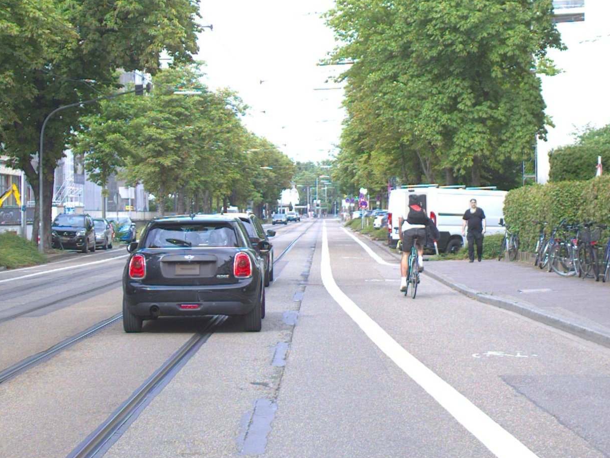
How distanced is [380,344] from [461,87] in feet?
148

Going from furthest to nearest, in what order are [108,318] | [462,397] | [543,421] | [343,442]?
[108,318] > [462,397] > [543,421] > [343,442]

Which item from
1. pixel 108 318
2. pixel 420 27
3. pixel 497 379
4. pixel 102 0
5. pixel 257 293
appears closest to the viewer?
pixel 497 379

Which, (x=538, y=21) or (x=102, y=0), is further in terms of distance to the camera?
(x=538, y=21)

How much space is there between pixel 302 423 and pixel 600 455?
7.86 feet

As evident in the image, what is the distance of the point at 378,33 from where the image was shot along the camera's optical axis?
76.7m

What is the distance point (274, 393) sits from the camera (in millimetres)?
14116

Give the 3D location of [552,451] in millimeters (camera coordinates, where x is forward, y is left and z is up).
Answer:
(10907, -1560, -1388)

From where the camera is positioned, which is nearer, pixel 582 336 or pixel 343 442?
pixel 343 442

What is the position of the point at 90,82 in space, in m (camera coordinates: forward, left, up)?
(64.67, 8.06, 5.48)

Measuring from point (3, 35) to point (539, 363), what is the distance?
123 feet

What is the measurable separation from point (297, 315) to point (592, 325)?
4988 mm

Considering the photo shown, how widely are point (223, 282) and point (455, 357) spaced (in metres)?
3.57

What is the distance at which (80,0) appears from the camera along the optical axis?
61.7 m

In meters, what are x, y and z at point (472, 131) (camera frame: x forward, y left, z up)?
(62.93, -6.09, 3.53)

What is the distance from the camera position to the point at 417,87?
63.3 metres

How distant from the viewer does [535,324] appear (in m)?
22.3

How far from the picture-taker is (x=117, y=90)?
73.0 metres

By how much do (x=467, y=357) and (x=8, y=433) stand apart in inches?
282

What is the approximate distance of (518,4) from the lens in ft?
202

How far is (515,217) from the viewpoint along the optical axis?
54.7 m

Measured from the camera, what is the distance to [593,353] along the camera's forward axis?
18.3 metres

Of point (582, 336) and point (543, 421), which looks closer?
point (543, 421)
